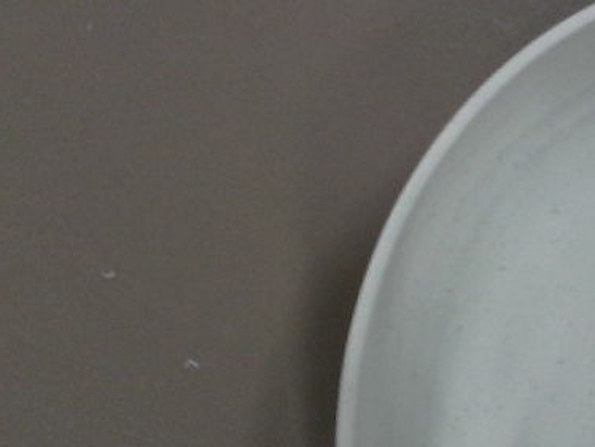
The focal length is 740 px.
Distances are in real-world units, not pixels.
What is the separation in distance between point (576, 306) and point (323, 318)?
0.180 feet

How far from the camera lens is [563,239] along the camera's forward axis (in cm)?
15.7

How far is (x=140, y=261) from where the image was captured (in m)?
0.16

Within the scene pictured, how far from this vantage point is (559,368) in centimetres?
15.6

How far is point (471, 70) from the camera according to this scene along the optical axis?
0.17 metres

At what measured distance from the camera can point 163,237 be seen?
16.1cm

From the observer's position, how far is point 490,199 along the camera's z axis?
154 millimetres

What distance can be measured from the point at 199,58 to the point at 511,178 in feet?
0.24

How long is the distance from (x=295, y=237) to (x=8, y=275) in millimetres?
59

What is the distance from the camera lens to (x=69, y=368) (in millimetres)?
160

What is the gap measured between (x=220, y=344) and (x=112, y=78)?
6.1 cm

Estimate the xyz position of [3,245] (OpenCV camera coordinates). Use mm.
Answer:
(-60, 4, 160)

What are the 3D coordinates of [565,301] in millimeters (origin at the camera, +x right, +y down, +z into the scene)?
(58, 17, 157)

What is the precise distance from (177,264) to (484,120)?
0.07 meters

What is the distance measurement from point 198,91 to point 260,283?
0.144 ft

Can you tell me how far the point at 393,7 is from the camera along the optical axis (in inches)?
6.49

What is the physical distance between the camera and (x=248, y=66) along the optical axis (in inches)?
6.42

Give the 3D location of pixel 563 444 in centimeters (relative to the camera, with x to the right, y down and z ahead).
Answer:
(5.6, 4.7, 15.5)
